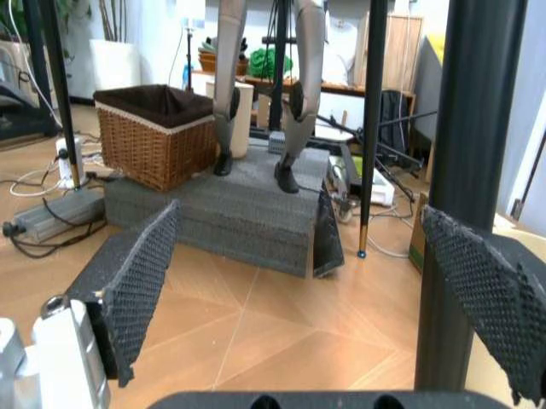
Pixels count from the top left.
3D distance between the point at (46, 104) and the point at (519, 97) - 96.3 inches.
the point at (254, 158)-to-point at (109, 40) depth gap - 38.7 inches.
range to the point at (519, 97) - 34.7 inches.
the point at (18, 292) camera distance - 28.1 inches.
the point at (105, 297) range from camera - 2.8 inches.
sensor-to-point at (46, 104) distance - 70.4 inches.
the point at (353, 335) depth estimate - 27.0 inches.
